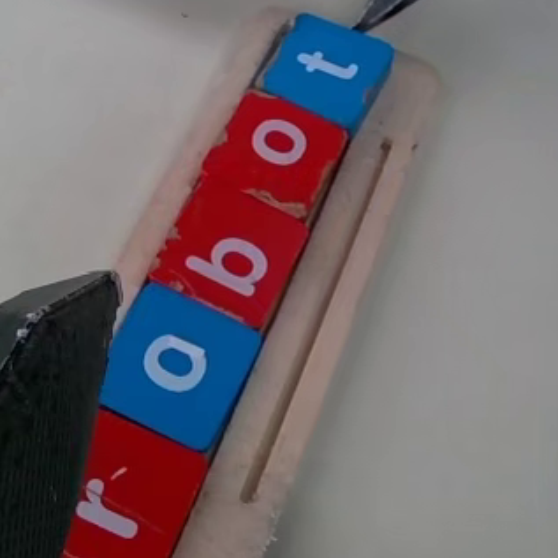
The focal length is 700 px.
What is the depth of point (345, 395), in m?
0.173
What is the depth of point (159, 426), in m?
0.158
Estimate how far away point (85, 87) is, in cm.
19.5
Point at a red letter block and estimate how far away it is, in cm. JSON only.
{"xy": [279, 155], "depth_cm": 19.1}
